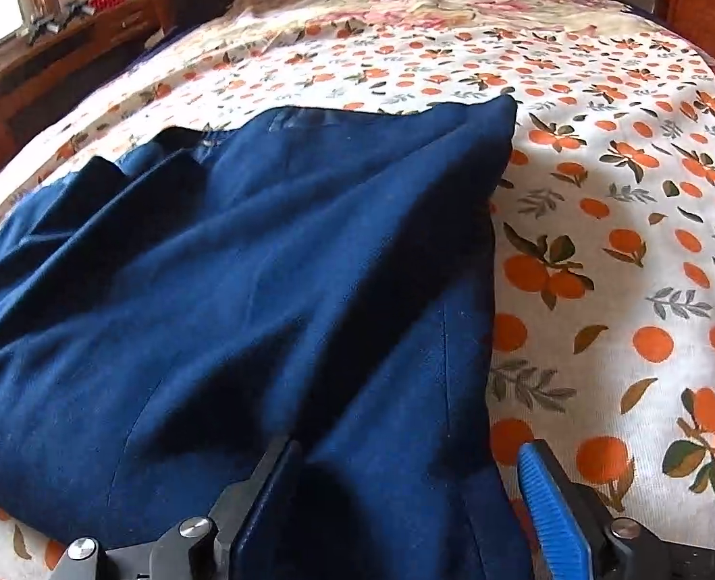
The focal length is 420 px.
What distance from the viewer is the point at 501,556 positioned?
94mm

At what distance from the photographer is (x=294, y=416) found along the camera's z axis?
0.443ft

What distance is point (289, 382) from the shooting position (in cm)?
14.3

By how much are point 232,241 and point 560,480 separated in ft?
0.600

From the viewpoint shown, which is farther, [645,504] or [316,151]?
[316,151]

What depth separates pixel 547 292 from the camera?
18.5 cm

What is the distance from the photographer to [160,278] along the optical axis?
201 mm

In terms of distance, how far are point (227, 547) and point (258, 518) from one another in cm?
1.3

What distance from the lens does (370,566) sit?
100mm

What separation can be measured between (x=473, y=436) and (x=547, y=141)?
0.864ft

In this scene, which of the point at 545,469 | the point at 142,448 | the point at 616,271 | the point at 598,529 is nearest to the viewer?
the point at 598,529

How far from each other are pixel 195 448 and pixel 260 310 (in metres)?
0.062

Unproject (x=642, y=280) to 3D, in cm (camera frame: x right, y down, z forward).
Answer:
(14.8, -0.9, 18.1)

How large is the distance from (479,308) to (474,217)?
0.172ft

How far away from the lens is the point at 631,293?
17.7 centimetres

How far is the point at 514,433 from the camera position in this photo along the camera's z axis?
14.0 cm

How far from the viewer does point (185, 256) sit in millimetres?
208

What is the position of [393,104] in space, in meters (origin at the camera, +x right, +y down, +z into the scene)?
(0.031, -0.188, 0.389)

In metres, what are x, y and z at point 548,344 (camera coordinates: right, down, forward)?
(0.082, 0.023, 0.164)

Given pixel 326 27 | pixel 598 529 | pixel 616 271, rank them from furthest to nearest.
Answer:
pixel 326 27 → pixel 616 271 → pixel 598 529

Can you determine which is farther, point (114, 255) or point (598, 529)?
point (114, 255)

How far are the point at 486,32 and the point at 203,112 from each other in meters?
0.475

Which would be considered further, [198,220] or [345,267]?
[198,220]
